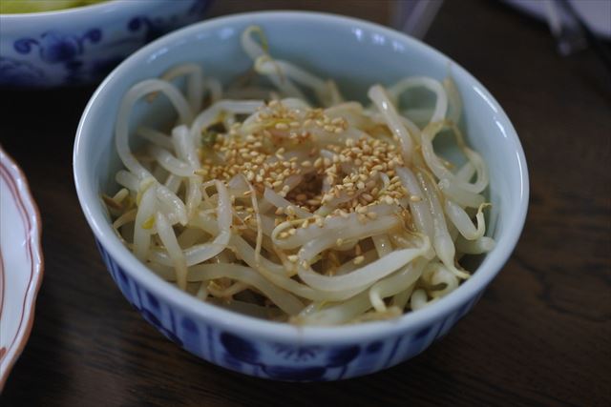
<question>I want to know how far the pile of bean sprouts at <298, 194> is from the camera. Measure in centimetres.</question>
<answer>31.9 centimetres</answer>
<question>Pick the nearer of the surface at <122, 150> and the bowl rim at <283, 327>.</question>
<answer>The bowl rim at <283, 327></answer>
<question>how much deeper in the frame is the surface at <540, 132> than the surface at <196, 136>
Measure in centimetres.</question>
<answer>5.8 centimetres</answer>
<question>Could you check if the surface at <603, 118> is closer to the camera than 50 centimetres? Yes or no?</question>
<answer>Yes</answer>
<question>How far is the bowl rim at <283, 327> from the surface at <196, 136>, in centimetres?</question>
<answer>9.3 centimetres</answer>
